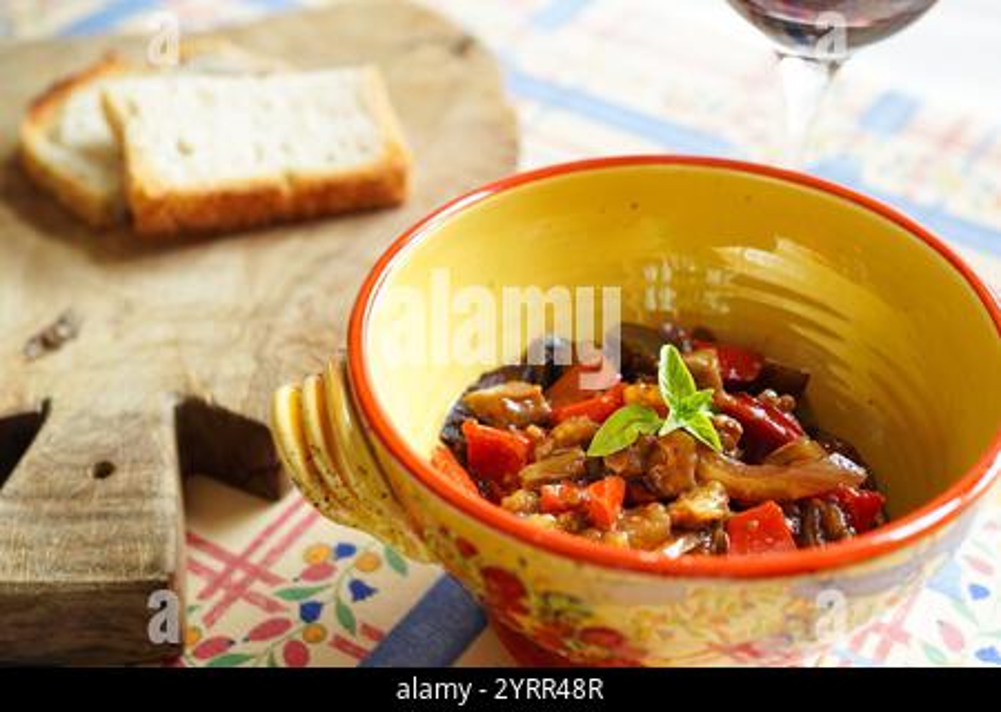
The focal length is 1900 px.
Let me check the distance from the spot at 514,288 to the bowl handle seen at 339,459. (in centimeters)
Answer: About 9.3 centimeters.
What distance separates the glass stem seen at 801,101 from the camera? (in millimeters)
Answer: About 612 millimeters.
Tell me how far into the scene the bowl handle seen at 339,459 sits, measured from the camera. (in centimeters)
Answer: About 48.9 centimeters.
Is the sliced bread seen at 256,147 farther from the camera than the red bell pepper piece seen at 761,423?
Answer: Yes.
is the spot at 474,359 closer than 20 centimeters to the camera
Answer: No.
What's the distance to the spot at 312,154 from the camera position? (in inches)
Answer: About 27.6 inches.
